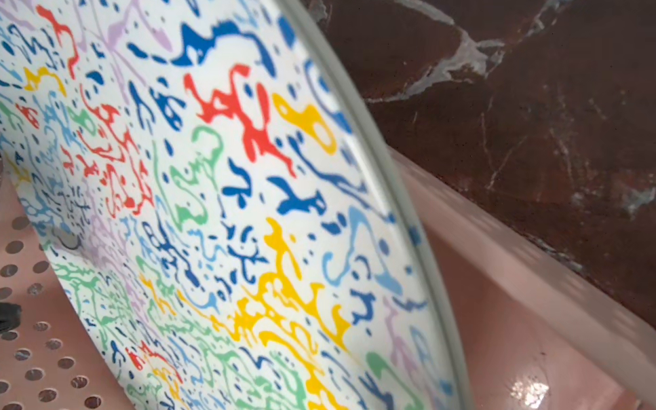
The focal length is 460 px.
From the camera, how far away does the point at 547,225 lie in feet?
0.49

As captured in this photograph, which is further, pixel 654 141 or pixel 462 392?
pixel 654 141

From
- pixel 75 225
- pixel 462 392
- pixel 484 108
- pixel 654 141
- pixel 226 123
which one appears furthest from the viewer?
pixel 75 225

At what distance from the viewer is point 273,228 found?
0.341ft

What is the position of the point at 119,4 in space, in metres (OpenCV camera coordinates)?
(-0.046, -0.042, 0.112)

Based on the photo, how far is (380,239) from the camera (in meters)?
0.08

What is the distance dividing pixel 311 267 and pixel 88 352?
237 mm

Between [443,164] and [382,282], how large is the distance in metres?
0.10

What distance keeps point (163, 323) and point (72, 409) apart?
117 mm

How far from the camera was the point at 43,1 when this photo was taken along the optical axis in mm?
142

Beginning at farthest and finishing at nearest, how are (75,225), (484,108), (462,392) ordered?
(75,225), (484,108), (462,392)

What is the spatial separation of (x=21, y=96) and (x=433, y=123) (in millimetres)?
155

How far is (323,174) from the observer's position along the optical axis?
0.08 m

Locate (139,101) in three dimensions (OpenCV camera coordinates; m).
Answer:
(-0.048, -0.025, 0.126)

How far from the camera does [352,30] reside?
19.2 centimetres

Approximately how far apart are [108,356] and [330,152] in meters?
0.23

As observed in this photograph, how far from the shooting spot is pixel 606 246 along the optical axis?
5.47 inches

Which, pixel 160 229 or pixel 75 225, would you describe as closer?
pixel 160 229

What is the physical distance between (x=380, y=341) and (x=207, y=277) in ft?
0.22

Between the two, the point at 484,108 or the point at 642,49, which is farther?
the point at 484,108

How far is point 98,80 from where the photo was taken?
139 millimetres

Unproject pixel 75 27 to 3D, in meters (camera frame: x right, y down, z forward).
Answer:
(-0.067, -0.044, 0.135)

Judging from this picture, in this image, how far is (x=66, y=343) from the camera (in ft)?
0.93
